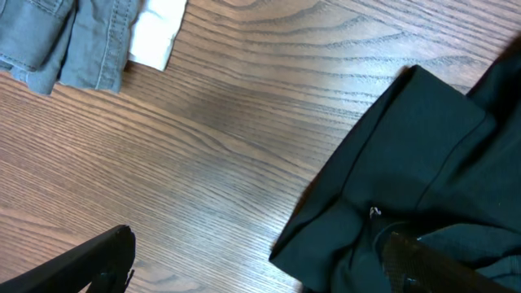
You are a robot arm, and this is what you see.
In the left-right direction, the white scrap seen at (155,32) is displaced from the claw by 8.1 cm to the left.
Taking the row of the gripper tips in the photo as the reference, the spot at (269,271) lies below it.
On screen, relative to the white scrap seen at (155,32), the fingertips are lower.
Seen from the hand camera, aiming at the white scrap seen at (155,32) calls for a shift up.
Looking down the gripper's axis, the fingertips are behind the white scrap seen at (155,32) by 14.7 cm.
